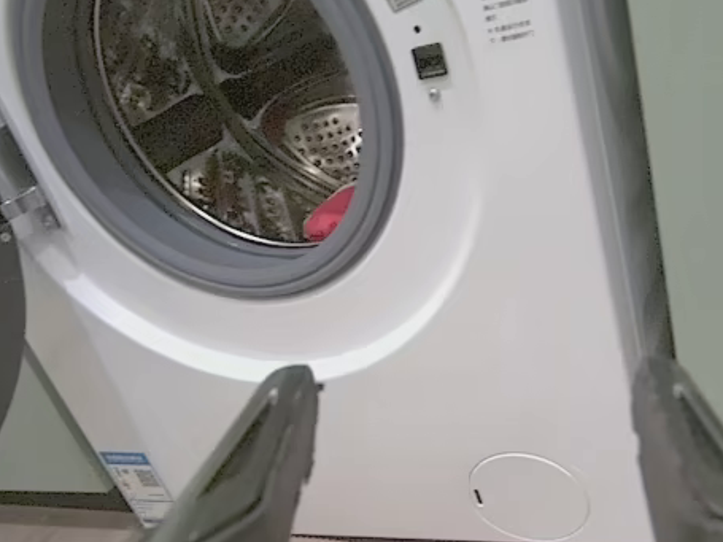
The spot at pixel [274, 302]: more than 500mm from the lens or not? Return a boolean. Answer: True
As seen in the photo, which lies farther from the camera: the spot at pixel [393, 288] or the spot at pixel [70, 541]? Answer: spot at pixel [70, 541]
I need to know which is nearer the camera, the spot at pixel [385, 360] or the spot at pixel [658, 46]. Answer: spot at pixel [658, 46]
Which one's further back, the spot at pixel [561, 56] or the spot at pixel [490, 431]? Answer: spot at pixel [490, 431]
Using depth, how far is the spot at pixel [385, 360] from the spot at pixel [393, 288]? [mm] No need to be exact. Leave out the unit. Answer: 66
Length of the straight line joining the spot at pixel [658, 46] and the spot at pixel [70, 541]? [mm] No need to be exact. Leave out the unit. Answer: 956
